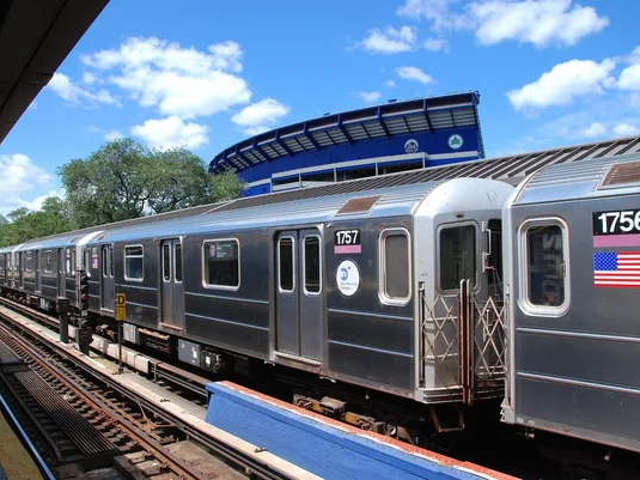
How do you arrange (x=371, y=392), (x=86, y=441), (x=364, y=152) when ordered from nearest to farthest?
(x=371, y=392), (x=86, y=441), (x=364, y=152)

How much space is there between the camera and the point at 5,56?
343cm

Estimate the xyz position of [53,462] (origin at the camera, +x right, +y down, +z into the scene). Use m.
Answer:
(-3.41, 2.84, 6.93)

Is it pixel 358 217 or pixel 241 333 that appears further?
pixel 241 333

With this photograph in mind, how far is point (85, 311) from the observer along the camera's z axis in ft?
45.6

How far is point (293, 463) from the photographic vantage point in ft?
18.9

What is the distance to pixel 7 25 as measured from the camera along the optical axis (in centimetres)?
298

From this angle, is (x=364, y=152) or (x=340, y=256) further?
(x=364, y=152)

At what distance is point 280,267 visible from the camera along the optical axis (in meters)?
7.51

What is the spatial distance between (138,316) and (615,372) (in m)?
10.2

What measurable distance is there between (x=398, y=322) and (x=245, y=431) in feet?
8.18

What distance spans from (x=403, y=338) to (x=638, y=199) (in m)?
2.57

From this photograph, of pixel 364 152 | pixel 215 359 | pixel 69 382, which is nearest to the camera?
pixel 215 359

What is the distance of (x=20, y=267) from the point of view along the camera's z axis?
24.0 metres

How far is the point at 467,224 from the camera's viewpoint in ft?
18.7

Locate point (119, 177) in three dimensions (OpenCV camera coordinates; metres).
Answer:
(-10.98, -3.40, 29.64)

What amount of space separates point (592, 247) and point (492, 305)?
1421 millimetres

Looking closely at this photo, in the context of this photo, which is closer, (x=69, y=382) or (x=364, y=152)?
(x=69, y=382)

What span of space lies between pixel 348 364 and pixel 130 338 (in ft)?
25.9

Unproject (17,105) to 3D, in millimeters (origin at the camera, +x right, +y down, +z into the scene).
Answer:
(-2539, -1124, 4552)

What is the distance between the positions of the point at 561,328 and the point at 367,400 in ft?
8.87

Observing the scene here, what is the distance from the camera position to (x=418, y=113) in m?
47.4

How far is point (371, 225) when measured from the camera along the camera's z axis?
6.11 m
